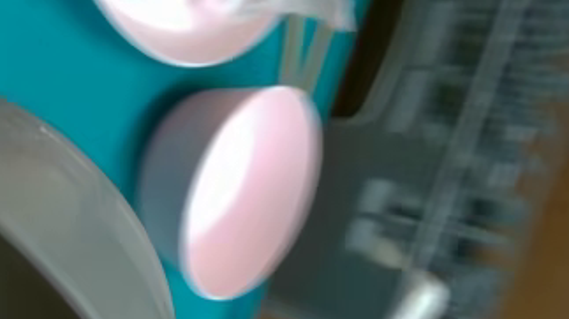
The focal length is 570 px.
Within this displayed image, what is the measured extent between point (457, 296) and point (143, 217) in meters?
0.676

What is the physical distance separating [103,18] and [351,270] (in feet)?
0.923

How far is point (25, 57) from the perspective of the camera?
0.217 meters

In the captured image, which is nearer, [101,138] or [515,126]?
[101,138]

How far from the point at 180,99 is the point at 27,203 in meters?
0.243

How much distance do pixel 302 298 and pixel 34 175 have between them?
0.402 meters

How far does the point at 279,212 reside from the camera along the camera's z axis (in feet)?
1.178

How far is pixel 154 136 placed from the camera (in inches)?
11.41

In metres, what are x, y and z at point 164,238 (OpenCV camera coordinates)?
(-0.060, 0.039, 0.279)

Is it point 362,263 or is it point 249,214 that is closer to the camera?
point 249,214

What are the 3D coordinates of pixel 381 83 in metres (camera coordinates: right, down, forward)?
(0.071, -0.057, 0.462)

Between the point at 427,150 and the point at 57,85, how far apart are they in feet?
0.943

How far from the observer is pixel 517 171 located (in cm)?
86.8

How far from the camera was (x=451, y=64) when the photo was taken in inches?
17.56

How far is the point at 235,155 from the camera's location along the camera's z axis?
1.135 feet

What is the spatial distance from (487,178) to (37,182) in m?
0.848

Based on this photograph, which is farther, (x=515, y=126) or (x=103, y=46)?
(x=515, y=126)

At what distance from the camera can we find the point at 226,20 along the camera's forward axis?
302mm

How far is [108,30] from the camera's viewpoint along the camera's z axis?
250 millimetres

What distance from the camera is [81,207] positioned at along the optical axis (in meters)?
0.081

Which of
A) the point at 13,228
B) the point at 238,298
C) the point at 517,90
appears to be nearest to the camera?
the point at 13,228

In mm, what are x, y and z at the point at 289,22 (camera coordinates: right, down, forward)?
(1, -86, 371)

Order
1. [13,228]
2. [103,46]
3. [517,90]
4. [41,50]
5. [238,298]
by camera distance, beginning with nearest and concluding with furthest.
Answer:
[13,228] → [41,50] → [103,46] → [238,298] → [517,90]
